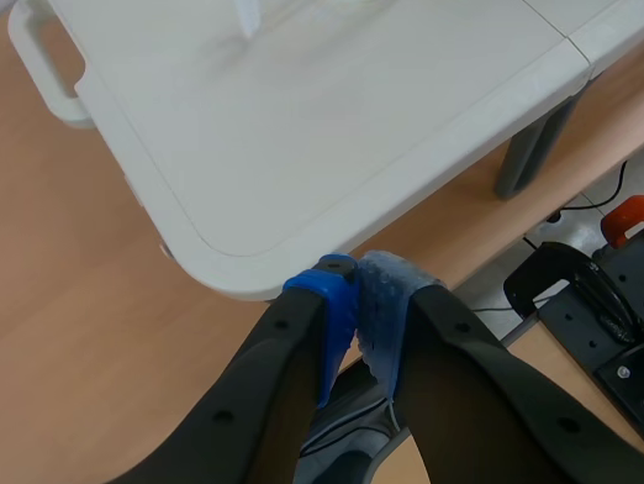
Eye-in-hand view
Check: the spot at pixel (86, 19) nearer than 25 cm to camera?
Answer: no
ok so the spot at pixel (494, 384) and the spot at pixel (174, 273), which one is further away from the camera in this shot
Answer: spot at pixel (174, 273)
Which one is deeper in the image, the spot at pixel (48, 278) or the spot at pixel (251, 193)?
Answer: spot at pixel (48, 278)
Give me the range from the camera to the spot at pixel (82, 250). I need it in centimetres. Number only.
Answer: 57.9
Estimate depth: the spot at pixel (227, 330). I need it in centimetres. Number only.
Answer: 52.0
